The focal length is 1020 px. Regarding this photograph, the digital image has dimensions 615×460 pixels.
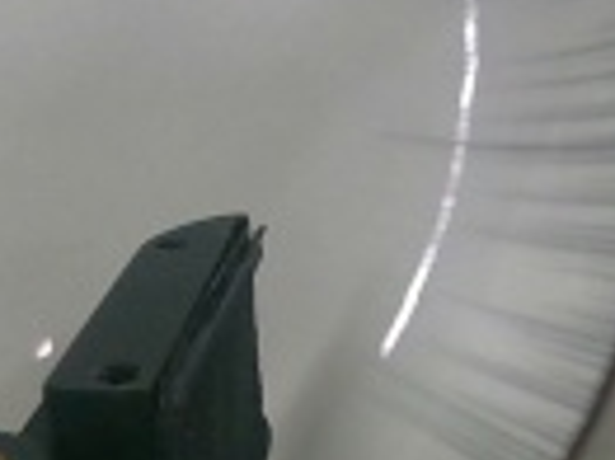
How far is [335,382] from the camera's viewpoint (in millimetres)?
139

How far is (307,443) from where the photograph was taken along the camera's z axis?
0.442ft

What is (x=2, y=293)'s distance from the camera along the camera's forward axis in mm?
153

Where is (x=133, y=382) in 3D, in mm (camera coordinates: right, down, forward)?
(-13, 11, 77)

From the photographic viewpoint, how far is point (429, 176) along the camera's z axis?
150 millimetres

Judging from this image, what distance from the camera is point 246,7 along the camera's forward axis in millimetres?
163

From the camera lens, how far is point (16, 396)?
14.2 cm

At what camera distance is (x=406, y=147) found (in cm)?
15.2

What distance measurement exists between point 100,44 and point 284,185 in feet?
0.123

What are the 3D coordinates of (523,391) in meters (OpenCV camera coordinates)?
(0.029, 0.021, 0.131)

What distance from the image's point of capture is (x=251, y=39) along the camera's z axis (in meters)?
0.162

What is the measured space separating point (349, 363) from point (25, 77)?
69 millimetres

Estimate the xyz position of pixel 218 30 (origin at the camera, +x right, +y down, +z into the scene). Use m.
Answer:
(-0.013, -0.031, 0.163)

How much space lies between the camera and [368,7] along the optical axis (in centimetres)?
16.0
